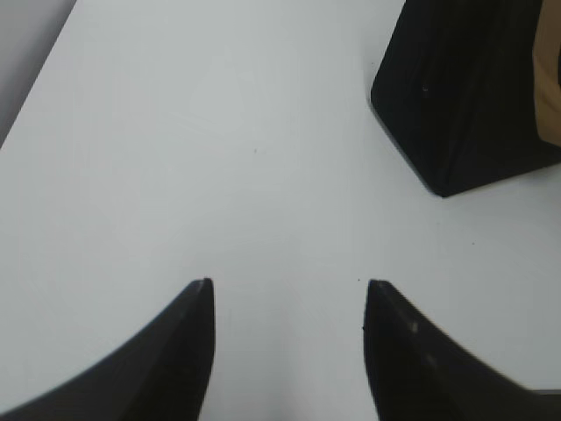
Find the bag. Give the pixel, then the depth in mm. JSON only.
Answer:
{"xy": [465, 97], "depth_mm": 329}

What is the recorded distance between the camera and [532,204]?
0.40 metres

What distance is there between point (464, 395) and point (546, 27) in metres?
0.30

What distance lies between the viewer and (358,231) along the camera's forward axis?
381 millimetres

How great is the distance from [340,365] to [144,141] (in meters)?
0.30

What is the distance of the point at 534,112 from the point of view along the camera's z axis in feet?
1.13

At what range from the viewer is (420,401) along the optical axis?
78 millimetres

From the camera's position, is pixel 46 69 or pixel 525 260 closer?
pixel 525 260

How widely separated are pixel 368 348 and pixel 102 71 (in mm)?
525

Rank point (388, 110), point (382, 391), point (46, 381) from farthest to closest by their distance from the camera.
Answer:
point (388, 110) > point (46, 381) > point (382, 391)

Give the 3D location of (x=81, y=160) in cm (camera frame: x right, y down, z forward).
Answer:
(-20.5, -3.8, 44.0)

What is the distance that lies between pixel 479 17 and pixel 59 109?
43.5cm

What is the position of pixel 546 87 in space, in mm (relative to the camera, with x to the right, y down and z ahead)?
(196, -82, 322)

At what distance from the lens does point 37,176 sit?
0.43m

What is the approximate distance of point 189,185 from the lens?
417mm

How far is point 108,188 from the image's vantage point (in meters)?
0.42

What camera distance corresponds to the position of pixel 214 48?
0.56 m

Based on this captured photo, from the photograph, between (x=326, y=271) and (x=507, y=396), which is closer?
(x=507, y=396)
